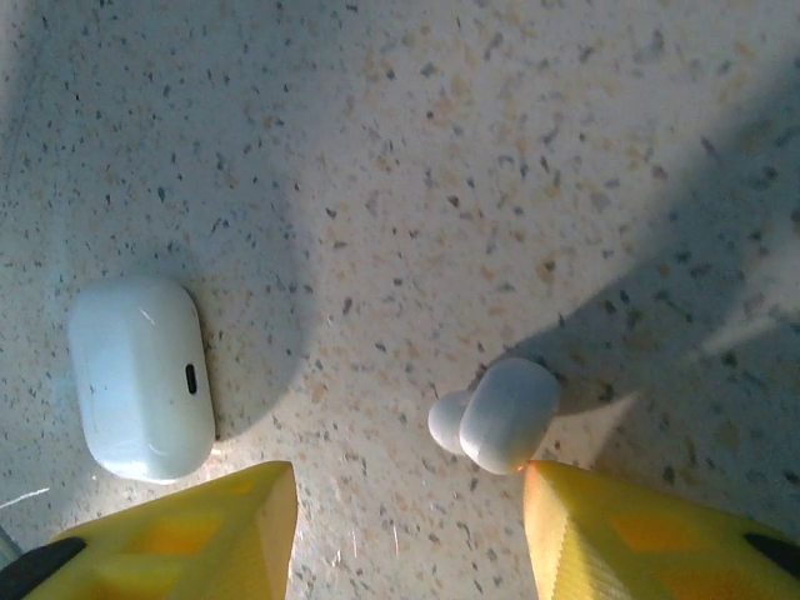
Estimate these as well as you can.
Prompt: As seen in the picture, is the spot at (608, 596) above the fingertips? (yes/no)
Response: no

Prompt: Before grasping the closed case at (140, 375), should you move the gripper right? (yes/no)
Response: no

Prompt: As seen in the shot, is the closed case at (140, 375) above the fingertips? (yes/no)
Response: yes

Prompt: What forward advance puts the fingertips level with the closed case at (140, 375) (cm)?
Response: approx. 3.9 cm

